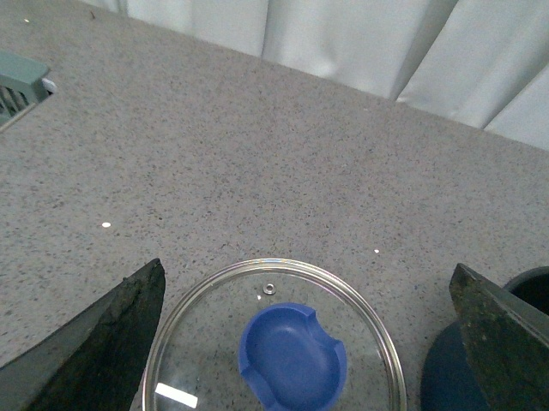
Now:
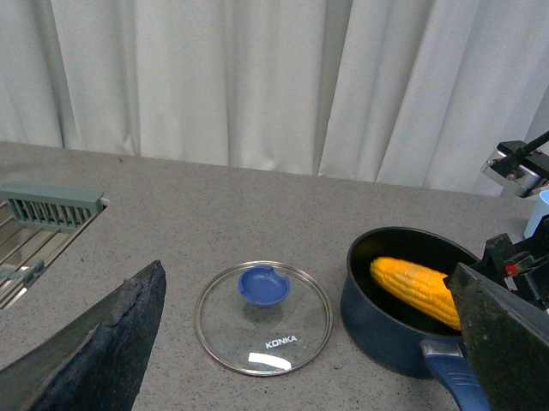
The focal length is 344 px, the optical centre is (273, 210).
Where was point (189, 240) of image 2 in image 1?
[172, 187]
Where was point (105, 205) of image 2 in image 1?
[49, 92]
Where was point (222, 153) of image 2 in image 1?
[254, 34]
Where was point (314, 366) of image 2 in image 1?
out of view
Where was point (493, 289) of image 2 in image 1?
on the gripper
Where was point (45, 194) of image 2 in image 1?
out of view
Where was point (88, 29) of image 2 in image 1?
out of view
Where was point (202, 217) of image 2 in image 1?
[203, 144]
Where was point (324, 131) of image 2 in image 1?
[435, 26]
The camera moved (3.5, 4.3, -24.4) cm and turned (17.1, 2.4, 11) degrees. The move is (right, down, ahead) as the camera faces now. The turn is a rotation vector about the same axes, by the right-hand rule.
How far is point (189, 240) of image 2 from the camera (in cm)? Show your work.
Match in image 1: (172, 187)
Lens distortion: small
With the camera's turn undone = (172, 187) rotated by (-17.1, -2.4, -11) degrees = (160, 313)
Shift in y = 313 - 240 = 73 px
Pixels from centre = 313 - 210 = 103 px
Depth = (focal length × move down - pixels from centre × move ahead) / shift = (344 × 4.3 - 103 × (-24.4)) / 73 = (1479.2 - (-2513.2)) / 73 = 3992.4 / 73 = 54.7 cm
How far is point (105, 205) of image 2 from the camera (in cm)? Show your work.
Match in image 1: (49, 92)
Lens distortion: small
With the camera's turn undone = (49, 92) rotated by (-17.1, -2.4, -11) degrees = (28, 242)
Shift in x = 28 - 105 = -77 px
Pixels from centre = 28 - 273 = -245 px
Depth = (focal length × move right - pixels from centre × move ahead) / shift = (344 × 3.5 - (-245) × (-24.4)) / (-77) = (1204 - 5978) / (-77) = -4774 / (-77) = 62.0 cm
